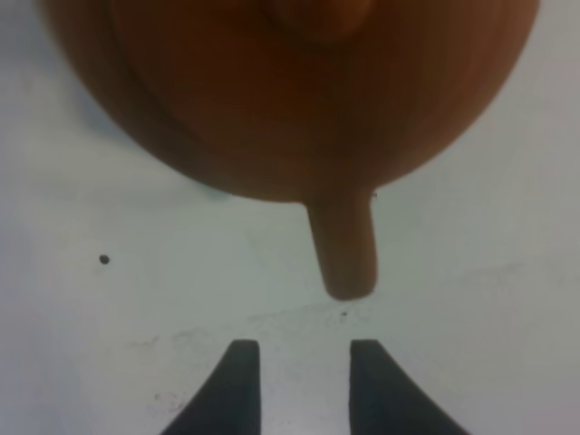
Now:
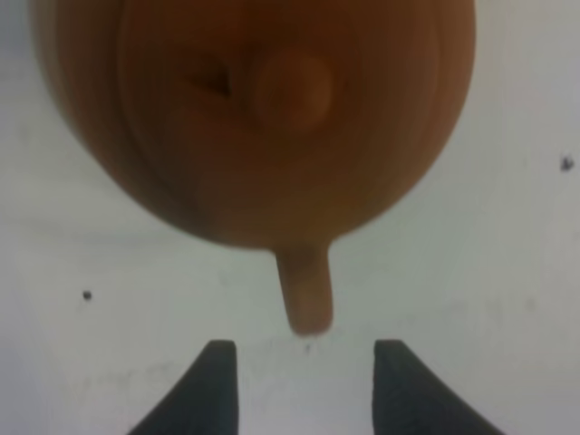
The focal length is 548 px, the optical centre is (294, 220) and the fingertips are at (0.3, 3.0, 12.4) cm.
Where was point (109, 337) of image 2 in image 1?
[129, 304]
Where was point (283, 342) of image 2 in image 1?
[316, 309]
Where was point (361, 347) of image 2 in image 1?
[406, 316]
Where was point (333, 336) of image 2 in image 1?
[374, 303]
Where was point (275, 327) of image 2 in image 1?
[309, 292]
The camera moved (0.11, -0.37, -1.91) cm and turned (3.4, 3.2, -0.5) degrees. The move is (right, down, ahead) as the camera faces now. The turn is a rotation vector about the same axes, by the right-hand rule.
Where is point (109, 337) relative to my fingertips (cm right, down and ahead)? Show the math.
Same point in image 1: (129, 304)
Lens distortion: small
Without the rotation = (129, 304) rotated by (-3.4, -3.2, 0.5) degrees = (92, 338)
Disparity in x = 92 - 109 = -17 px
Pixels from centre = 92 - 294 = -202 px
Depth = (focal length * move right - pixels from centre * move ahead) / disparity = (548 * 0.11 - (-202) * (-1.91)) / (-17) = (60.28 - 385.82) / (-17) = -325.54 / (-17) = 19.1 cm
Right of the camera = (x - centre x) * depth / focal length = (109 - 294) * 19.1 / 548 = -6.4 cm
Down from the camera = (y - centre y) * depth / focal length = (337 - 220) * 19.1 / 548 = 4.1 cm
From the fingertips = (right, down, depth) - fingertips = (-6.4, 4.1, 19.1) - (0.3, 3.0, 12.4) = (-6.7, 1.1, 6.7) cm
Between the fingers? no
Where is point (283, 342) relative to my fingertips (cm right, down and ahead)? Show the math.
Same point in image 1: (316, 309)
Lens distortion: small
Without the rotation = (316, 309) rotated by (-3.4, -3.2, 0.5) degrees = (285, 343)
Disparity in x = 285 - 283 = 2 px, too small to triangulate
Estimated depth ≈ 21.0 cm
Right of the camera = (x - centre x) * depth / focal length = (283 - 294) * 21.0 / 548 = -0.4 cm
Down from the camera = (y - centre y) * depth / focal length = (342 - 220) * 21.0 / 548 = 4.7 cm
From the fingertips = (right, down, depth) - fingertips = (-0.4, 4.7, 21.0) - (0.3, 3.0, 12.4) = (-0.7, 1.7, 8.6) cm
Between the fingers? no
